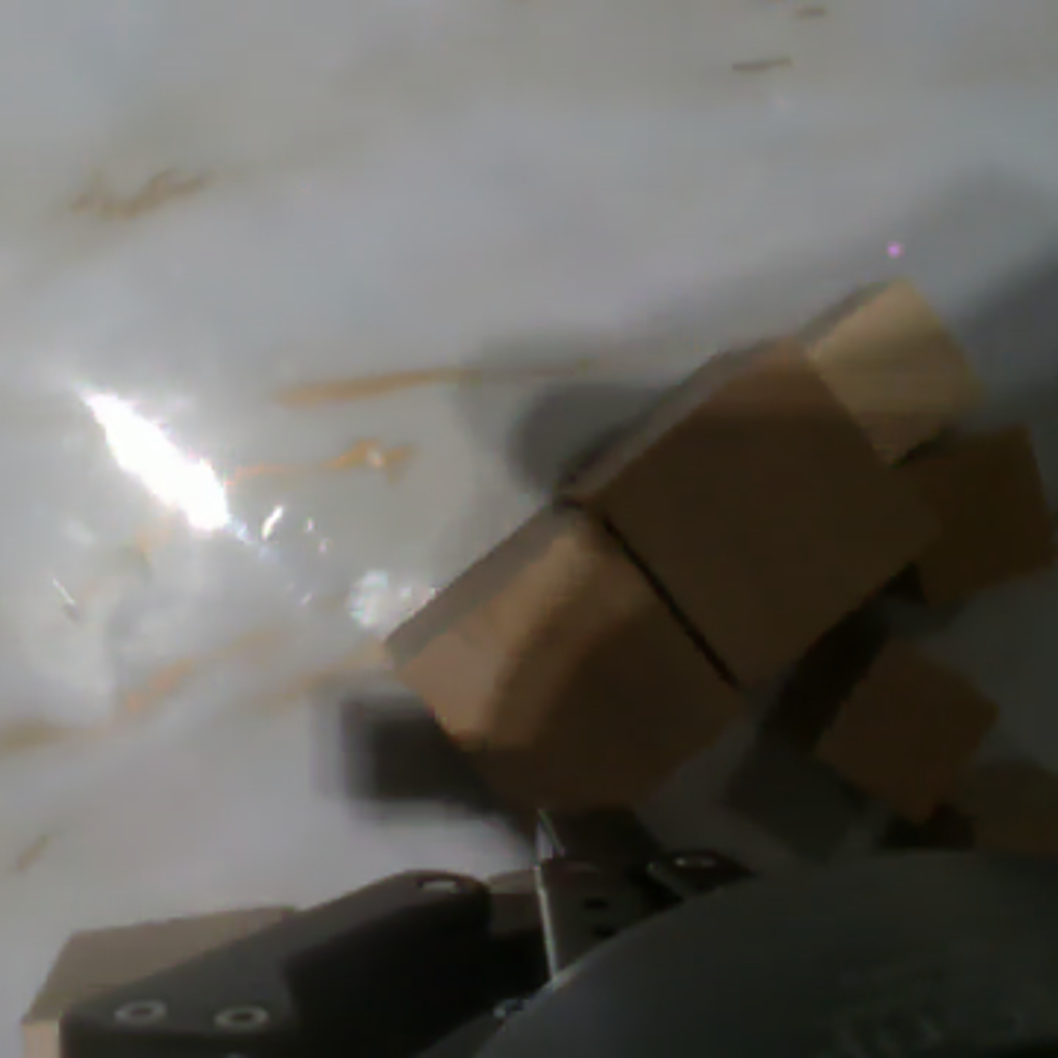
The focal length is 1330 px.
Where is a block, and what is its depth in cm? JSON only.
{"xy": [747, 498], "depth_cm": 25.7}
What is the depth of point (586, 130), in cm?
30.0
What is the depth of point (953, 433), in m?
0.30
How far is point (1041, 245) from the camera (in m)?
0.30
